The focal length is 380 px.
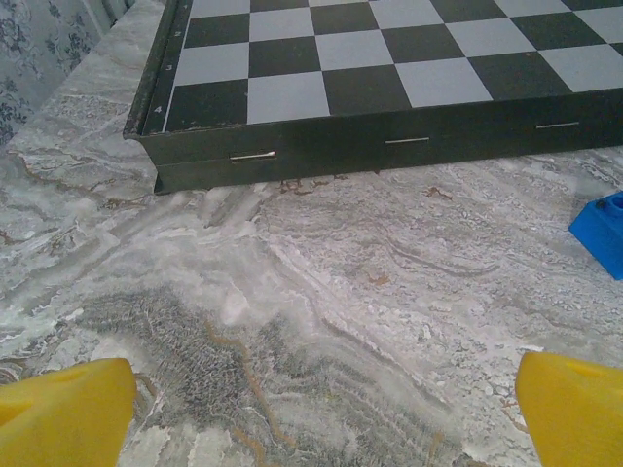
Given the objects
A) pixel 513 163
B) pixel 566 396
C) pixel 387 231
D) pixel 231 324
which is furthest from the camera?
pixel 513 163

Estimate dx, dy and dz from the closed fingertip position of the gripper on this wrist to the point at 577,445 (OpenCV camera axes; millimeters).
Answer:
(49, 6, -20)

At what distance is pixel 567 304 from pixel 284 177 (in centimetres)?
14.9

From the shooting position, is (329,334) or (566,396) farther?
(329,334)

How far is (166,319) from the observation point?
0.553 feet

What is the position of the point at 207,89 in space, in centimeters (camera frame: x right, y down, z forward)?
(-5.8, -7.7, 20.2)

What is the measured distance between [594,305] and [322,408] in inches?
4.85

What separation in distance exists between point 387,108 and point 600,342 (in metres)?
0.136

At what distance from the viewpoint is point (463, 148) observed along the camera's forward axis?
0.207 m

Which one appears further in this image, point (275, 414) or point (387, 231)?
point (387, 231)

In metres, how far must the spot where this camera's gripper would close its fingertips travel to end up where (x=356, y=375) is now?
0.062

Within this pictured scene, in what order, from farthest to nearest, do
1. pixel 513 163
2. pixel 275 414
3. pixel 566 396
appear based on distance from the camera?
1. pixel 513 163
2. pixel 275 414
3. pixel 566 396

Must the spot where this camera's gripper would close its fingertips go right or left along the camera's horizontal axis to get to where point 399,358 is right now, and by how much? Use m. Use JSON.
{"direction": "right", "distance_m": 0.032}

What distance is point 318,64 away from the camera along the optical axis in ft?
0.694

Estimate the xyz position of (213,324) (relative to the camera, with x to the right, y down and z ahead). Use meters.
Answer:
(-0.045, 0.039, 0.166)

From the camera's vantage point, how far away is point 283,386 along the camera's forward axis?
14.9cm

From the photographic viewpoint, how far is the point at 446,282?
0.172 m

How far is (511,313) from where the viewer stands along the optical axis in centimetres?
16.1

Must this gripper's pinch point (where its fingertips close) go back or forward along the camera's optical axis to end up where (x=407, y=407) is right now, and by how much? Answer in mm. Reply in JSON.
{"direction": "forward", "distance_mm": 49}

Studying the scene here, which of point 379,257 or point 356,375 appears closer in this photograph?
point 356,375

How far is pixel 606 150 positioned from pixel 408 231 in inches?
5.19

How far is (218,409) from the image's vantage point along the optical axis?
5.71 inches

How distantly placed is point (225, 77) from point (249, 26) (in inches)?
2.28

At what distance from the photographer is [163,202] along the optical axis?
0.211 m

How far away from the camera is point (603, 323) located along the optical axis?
156 millimetres

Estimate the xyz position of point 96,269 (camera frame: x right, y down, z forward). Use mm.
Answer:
(-108, 17, 187)
